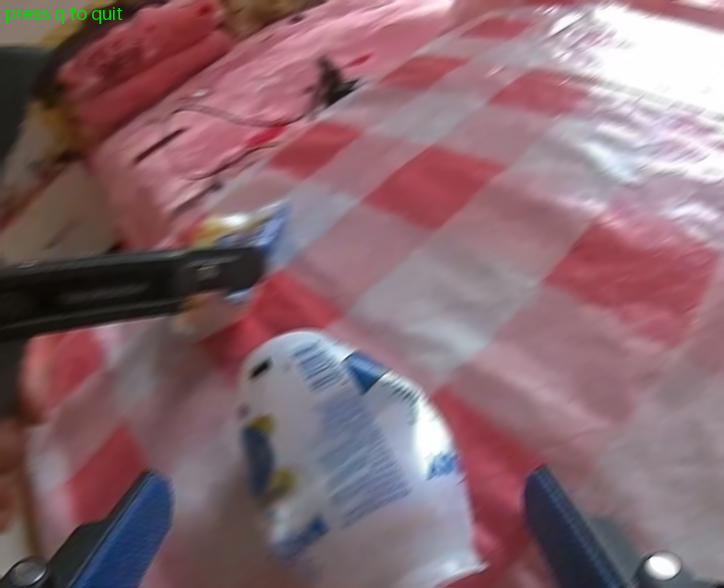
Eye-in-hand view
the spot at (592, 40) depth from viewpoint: 293 mm
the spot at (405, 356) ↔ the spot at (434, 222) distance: 73 mm
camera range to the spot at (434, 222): 207 mm
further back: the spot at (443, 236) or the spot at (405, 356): the spot at (443, 236)
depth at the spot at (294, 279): 216 mm
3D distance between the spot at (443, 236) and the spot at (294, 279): 72 mm
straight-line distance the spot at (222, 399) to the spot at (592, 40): 368 mm
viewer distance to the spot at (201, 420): 180 mm
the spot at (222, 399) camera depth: 183 mm
